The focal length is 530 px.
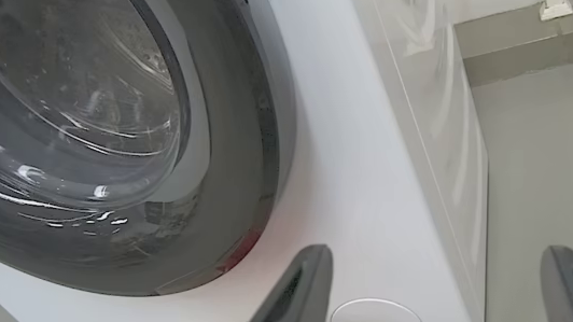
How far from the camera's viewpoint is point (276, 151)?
0.452 m

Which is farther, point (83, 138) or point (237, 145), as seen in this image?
point (83, 138)

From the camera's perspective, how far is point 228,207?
503mm

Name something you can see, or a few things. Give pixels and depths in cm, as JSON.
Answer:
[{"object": "machine", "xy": [365, 110], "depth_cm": 45.0}]

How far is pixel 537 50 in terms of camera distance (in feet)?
3.596

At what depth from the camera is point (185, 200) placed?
20.98 inches

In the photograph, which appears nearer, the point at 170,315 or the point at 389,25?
the point at 389,25

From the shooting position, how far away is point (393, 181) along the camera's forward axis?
481mm

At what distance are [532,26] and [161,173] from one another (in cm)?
94.7

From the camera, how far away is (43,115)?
62.7 centimetres

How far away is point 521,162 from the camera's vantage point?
2.879 feet

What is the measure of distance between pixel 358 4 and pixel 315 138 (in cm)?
12.5

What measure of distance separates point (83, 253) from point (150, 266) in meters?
0.076

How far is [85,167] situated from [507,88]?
859 millimetres

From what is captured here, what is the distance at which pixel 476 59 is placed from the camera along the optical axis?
3.751ft

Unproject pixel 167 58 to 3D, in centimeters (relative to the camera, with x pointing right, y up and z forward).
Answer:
(-9.0, 8.0, 45.2)

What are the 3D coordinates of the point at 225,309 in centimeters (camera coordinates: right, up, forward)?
(-6.9, -17.6, 65.6)
